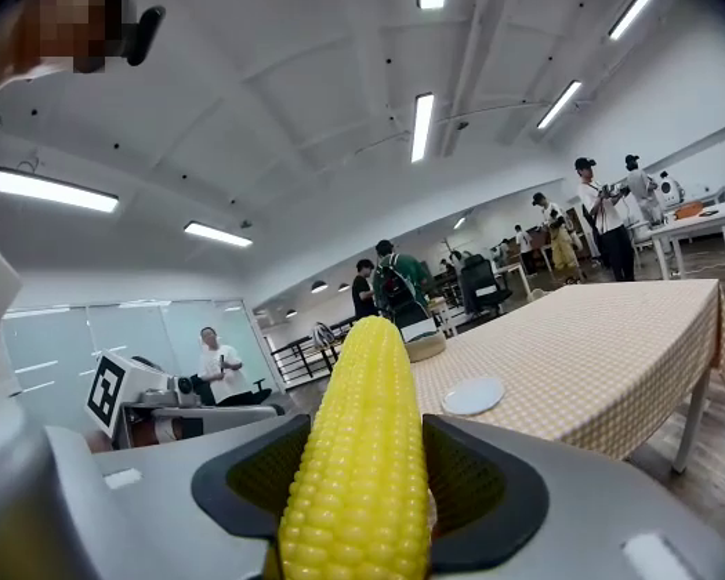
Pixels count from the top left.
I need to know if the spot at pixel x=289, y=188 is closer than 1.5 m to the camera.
no
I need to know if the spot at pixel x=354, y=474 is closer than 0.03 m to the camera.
no
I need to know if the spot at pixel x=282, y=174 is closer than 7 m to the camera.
yes
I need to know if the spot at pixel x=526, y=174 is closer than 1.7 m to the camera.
no
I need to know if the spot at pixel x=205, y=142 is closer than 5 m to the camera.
yes
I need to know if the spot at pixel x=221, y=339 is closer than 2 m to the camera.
no
